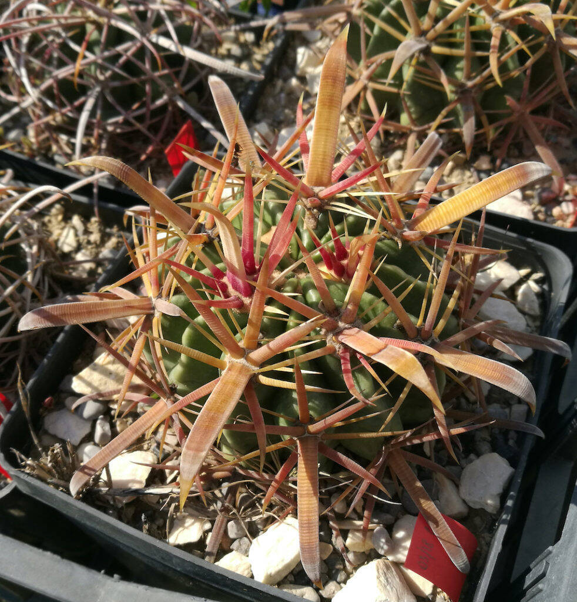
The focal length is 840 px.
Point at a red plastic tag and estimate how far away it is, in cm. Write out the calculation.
Location: (177, 150)
Edge pixels: (172, 173), (191, 121)
Size in the image = sqrt((191 - 172)^2 + (173 - 121)^2) = 55 px
True size ≈ 1.6 cm
Distance = focal length * true size / size in the image = 840 * 1.6 / 55 = 24.4 cm
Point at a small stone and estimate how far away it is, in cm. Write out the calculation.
Location: (101, 376)
Edge pixels: (71, 384), (126, 370)
Size in the image = sqrt((126 - 71)^2 + (384 - 370)^2) = 57 px
True size ≈ 1.5 cm
Distance = focal length * true size / size in the image = 840 * 1.5 / 57 = 22.1 cm
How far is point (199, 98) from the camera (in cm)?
29.4
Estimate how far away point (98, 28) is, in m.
0.254
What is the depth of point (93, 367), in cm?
23.0
